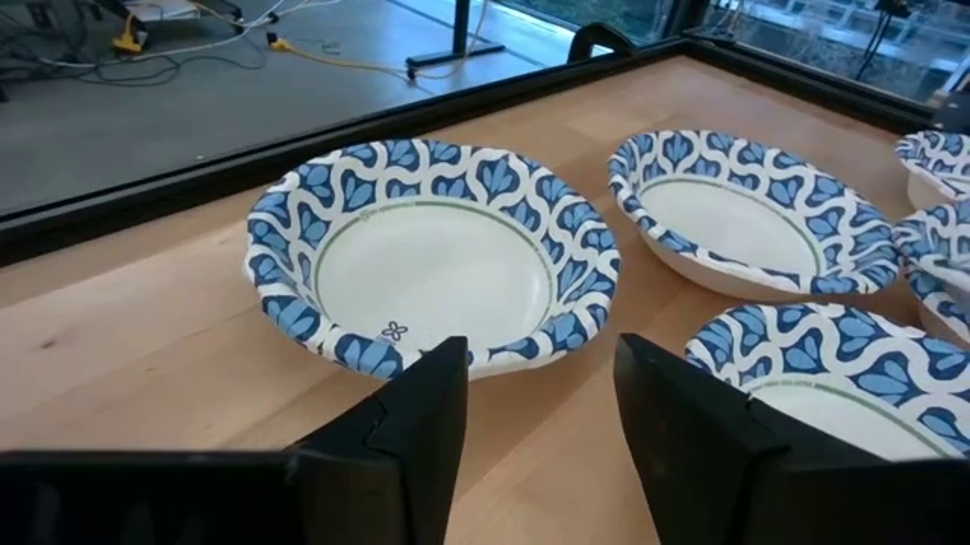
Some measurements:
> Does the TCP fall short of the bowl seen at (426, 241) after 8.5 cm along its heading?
Yep.
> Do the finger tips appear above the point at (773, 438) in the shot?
Yep.
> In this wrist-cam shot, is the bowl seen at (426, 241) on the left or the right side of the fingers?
Left.
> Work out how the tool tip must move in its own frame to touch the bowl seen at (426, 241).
Left: 4.7 cm, down: 2.2 cm, forward: 18.0 cm.
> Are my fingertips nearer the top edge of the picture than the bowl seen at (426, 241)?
Nope.
